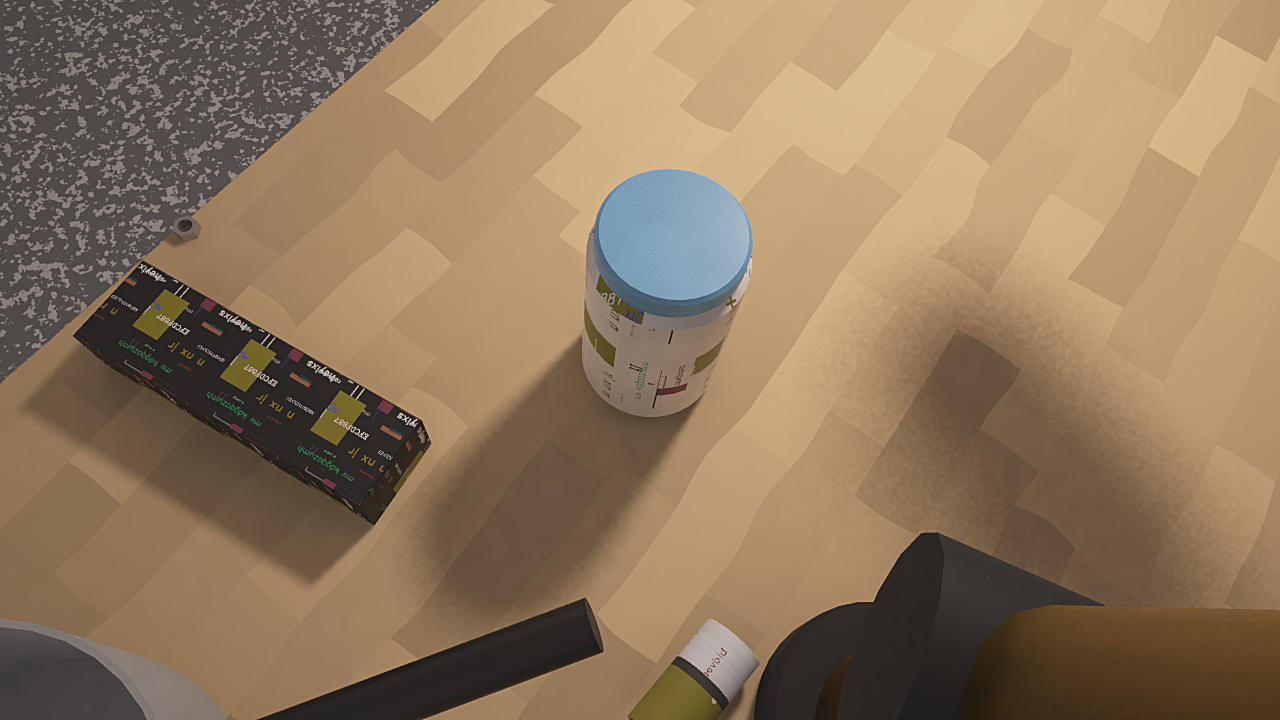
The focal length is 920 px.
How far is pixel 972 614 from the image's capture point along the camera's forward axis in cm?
27.3

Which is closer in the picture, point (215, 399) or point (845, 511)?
point (215, 399)

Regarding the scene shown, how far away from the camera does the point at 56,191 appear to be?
1.33m

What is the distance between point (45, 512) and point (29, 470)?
0.085ft

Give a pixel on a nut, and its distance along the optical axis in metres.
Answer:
[183, 224], 0.540 metres

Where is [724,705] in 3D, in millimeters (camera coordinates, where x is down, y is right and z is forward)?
(165, 40, 436)

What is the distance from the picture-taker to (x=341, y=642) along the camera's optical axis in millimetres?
457

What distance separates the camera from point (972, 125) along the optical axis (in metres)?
0.62

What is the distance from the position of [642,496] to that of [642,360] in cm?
9.3

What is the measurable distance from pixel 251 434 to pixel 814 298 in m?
0.32

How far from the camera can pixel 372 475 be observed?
17.77 inches

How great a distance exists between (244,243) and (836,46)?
0.41 metres

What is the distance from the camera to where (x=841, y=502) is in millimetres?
505

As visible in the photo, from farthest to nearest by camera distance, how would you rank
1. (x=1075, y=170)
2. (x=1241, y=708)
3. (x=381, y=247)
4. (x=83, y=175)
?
(x=83, y=175), (x=1075, y=170), (x=381, y=247), (x=1241, y=708)

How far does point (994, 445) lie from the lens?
1.726 feet

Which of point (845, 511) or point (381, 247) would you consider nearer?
point (845, 511)

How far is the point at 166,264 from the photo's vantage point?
53.2cm

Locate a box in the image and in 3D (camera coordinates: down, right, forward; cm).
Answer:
[257, 390], at (1.5, -19.4, 46.4)

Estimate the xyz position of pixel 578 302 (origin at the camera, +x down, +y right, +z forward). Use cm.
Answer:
(-3.4, -3.6, 54.2)
